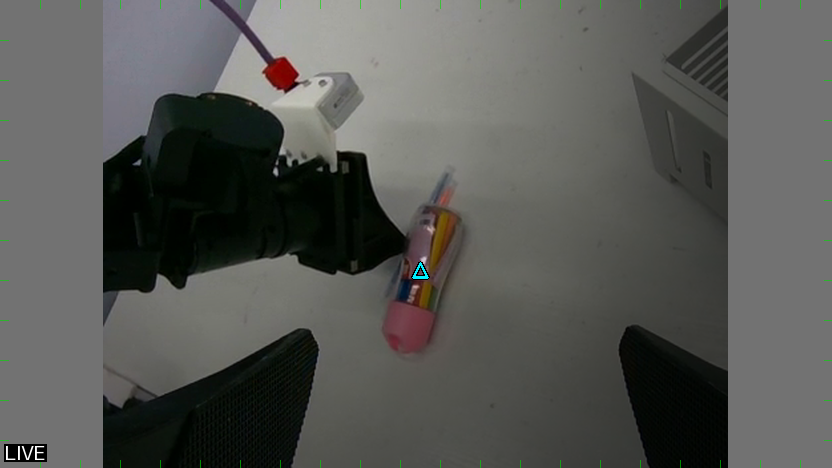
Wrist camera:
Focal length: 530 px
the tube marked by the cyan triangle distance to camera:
0.459 m
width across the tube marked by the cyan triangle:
0.044 m
